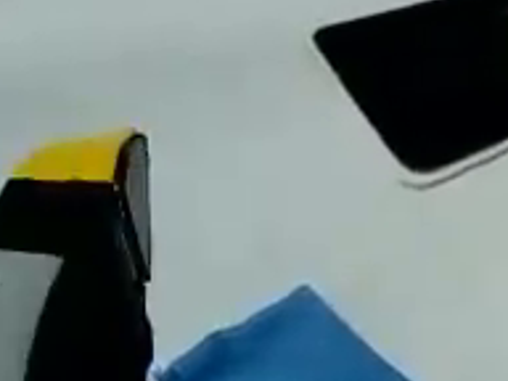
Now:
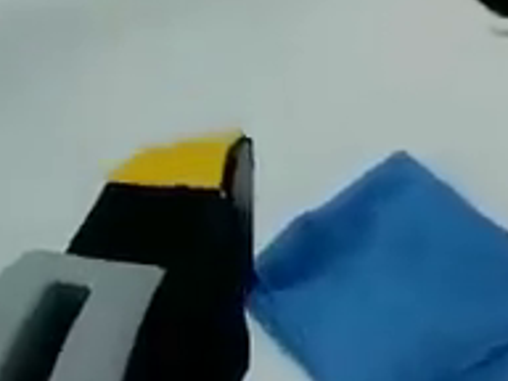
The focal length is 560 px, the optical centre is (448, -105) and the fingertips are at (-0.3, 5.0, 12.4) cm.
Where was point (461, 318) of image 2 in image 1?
out of view
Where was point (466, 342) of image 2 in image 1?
out of view
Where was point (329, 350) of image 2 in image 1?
out of view
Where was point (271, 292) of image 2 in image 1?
out of view
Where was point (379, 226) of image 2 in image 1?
[281, 346]
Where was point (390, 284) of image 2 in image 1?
out of view
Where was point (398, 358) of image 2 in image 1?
out of view
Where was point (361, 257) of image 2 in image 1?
[264, 369]
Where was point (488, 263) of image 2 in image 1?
out of view
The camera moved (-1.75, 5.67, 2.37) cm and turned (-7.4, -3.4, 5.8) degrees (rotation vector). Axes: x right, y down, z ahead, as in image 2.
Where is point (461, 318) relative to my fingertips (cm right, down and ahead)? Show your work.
Match in image 1: out of view, so can't triangulate
Estimated depth ≈ 15.4 cm
Right of the camera ≈ 0.5 cm
Down from the camera ≈ 14.7 cm
Offset = (right, down, depth) - fingertips = (0.5, 14.7, 15.4) - (-0.3, 5.0, 12.4) = (0.8, 9.7, 3.0) cm
Between the fingers? no
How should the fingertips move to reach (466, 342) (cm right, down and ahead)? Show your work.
Match in image 1: out of view, so can't triangulate
Estimated depth ≈ 14.7 cm
Right of the camera ≈ 0.6 cm
Down from the camera ≈ 15.4 cm
Offset = (right, down, depth) - fingertips = (0.6, 15.4, 14.7) - (-0.3, 5.0, 12.4) = (0.9, 10.4, 2.3) cm
Between the fingers? no
